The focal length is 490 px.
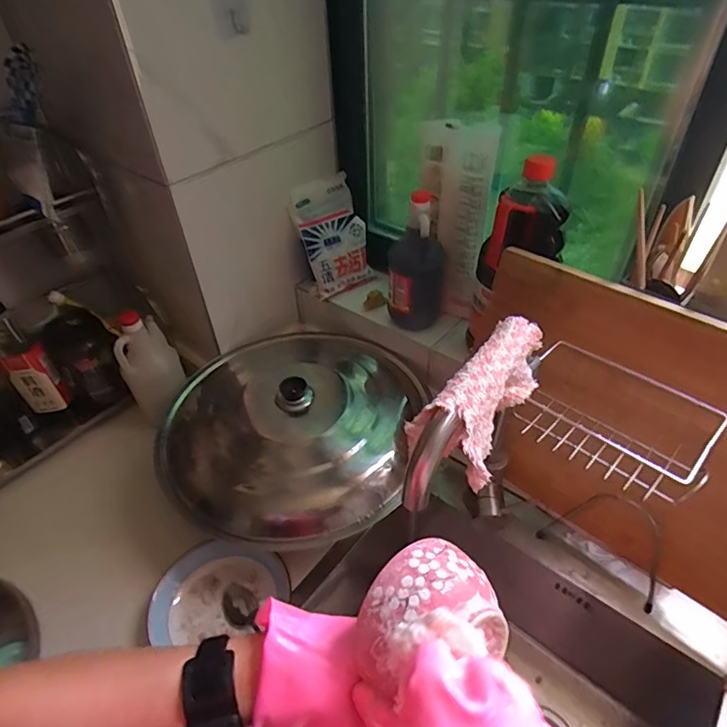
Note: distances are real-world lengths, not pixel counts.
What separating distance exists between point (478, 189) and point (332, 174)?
0.29m

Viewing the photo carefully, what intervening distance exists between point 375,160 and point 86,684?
0.86 m

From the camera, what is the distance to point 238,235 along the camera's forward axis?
82.5 centimetres

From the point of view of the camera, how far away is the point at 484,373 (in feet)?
1.38

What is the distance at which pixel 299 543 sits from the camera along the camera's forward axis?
23.43 inches

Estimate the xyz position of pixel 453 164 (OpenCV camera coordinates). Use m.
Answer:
(0.130, -0.285, 0.704)

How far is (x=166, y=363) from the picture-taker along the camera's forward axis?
792mm

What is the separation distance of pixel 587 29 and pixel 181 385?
2.776ft

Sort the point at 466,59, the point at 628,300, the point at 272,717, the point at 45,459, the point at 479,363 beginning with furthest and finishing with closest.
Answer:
1. the point at 466,59
2. the point at 45,459
3. the point at 628,300
4. the point at 479,363
5. the point at 272,717

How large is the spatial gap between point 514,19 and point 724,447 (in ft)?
2.28

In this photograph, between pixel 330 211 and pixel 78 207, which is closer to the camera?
pixel 78 207

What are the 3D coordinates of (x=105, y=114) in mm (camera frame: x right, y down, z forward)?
(-357, -345, 681)

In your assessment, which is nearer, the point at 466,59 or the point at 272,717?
the point at 272,717

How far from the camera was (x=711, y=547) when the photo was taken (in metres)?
0.55

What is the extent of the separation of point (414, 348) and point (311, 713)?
1.798 feet

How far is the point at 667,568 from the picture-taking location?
0.59 m

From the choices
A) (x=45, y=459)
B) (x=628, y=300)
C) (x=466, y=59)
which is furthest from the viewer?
(x=466, y=59)

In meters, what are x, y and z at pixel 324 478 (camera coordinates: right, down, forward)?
(-0.050, 0.150, 0.640)

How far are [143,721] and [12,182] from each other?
0.73 meters

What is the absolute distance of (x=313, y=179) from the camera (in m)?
0.84

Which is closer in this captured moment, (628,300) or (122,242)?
(628,300)

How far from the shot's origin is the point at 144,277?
1029 mm

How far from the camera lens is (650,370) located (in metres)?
0.53
